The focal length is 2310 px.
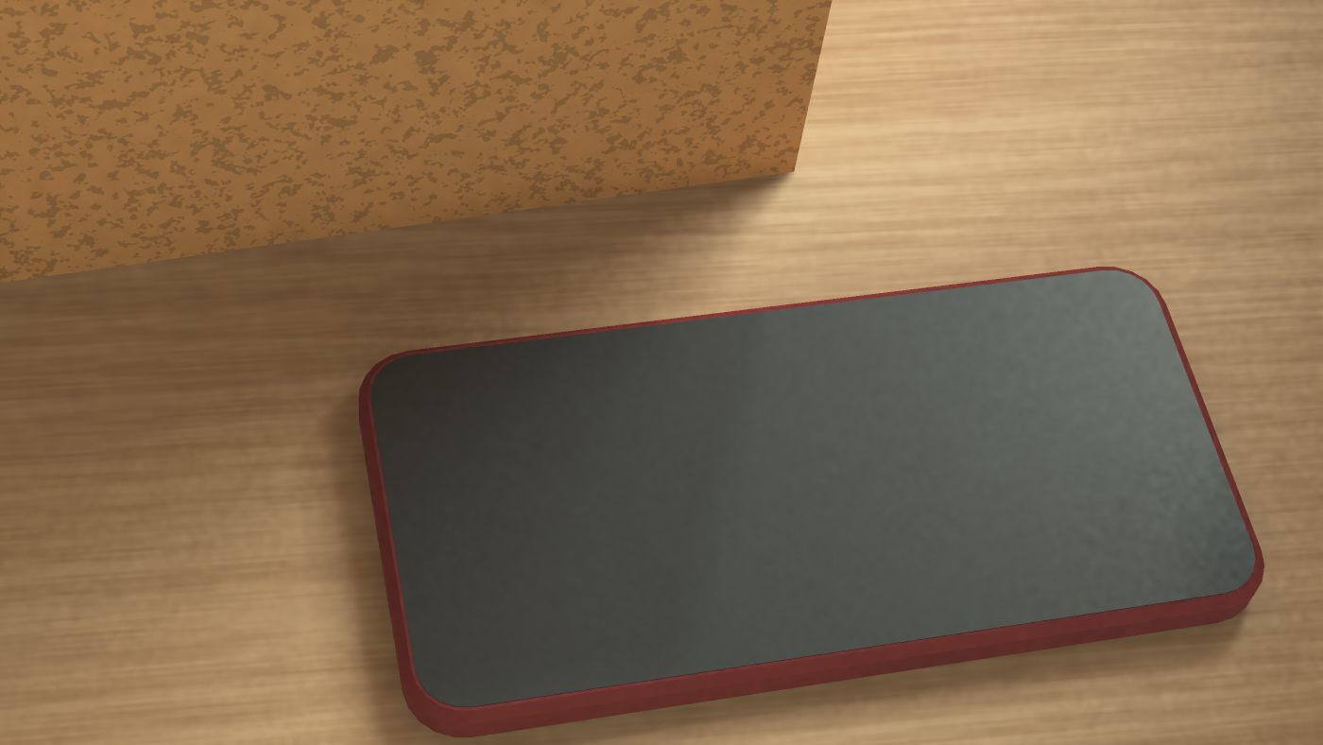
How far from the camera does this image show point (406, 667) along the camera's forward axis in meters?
0.35

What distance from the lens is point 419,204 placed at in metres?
0.40

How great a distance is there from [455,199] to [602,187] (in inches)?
1.05

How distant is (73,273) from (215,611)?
70mm

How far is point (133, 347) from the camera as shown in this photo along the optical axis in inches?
15.27

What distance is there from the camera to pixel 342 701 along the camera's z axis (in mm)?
356

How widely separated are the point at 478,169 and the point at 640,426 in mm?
56

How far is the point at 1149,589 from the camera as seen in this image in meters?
0.37

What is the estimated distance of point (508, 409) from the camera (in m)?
0.38

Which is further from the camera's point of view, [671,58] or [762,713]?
[671,58]

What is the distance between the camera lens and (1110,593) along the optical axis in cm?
36.9

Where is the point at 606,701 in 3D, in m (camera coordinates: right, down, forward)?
(-0.008, 0.050, 0.353)

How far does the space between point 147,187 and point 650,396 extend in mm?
90

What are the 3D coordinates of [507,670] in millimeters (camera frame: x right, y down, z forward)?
(-23, 46, 353)

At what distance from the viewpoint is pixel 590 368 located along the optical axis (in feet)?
1.26

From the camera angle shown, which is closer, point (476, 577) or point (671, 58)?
point (476, 577)

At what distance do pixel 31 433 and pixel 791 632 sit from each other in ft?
0.42

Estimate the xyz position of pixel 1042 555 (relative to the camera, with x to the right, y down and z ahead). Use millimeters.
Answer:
(61, 29, 372)

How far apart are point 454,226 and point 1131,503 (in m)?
0.13

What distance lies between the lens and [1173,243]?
42.0cm
